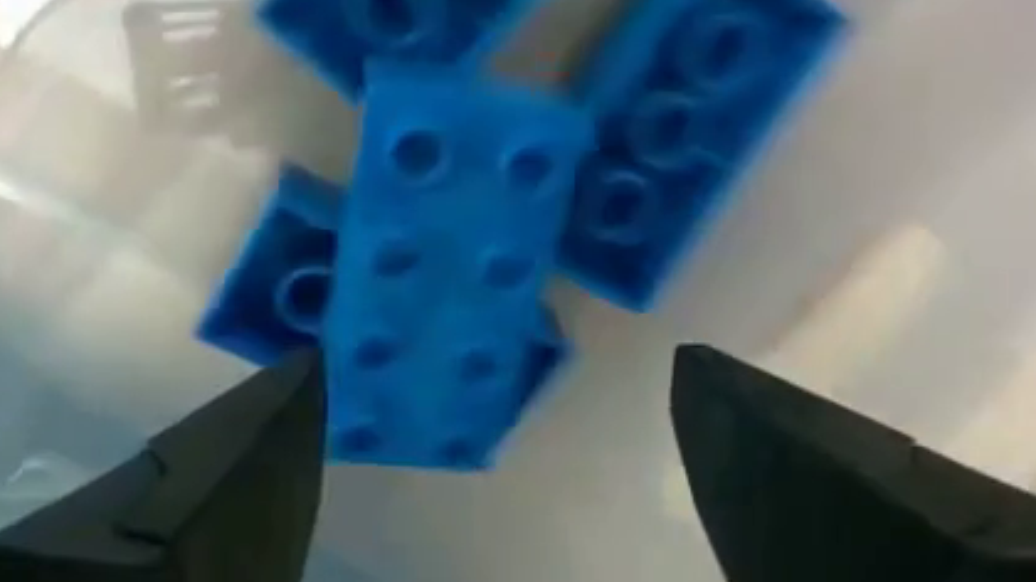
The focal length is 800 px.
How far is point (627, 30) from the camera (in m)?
0.14
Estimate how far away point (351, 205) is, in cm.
11.6
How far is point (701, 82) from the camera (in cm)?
13.3
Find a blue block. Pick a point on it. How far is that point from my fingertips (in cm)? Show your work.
Where the fingertips would meet: at (498, 387), depth ≈ 11.0 cm
Blue block: at (721, 40), depth ≈ 13.5 cm
Ahead = object depth - fingertip depth = 13.5 - 11.0 = 2.5 cm
Right of the fingertips ≈ 4.0 cm
Down from the fingertips ≈ -5.4 cm
Total distance = sqrt(ahead^2 + right^2 + down^2) = sqrt(2.5^2 + 4.0^2 + (-5.4)^2) = 7.2 cm
